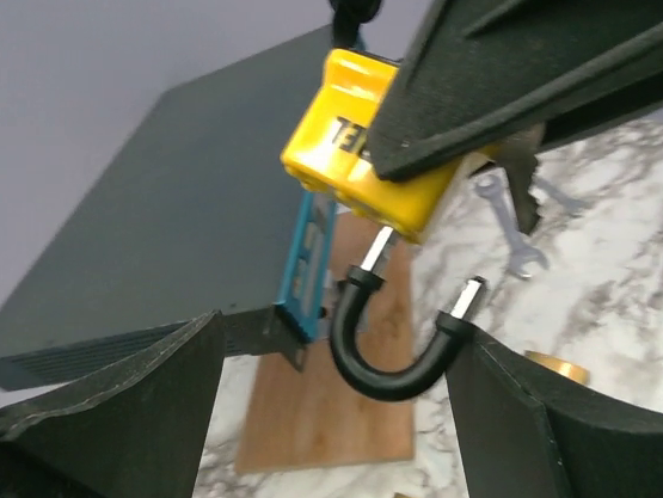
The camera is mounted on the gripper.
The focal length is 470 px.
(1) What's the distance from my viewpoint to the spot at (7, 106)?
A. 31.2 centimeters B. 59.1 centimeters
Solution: B
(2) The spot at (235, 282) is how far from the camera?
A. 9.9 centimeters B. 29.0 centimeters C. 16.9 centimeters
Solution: B
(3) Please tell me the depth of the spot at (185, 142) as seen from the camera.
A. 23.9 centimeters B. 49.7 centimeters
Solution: B
